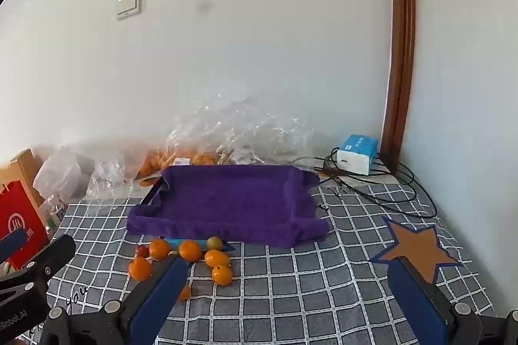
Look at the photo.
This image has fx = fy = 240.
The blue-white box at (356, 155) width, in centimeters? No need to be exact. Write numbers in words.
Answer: ten centimetres
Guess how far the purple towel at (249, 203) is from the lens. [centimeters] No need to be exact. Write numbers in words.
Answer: fifty centimetres
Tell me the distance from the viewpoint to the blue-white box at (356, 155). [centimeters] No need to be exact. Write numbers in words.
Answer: fifty-eight centimetres
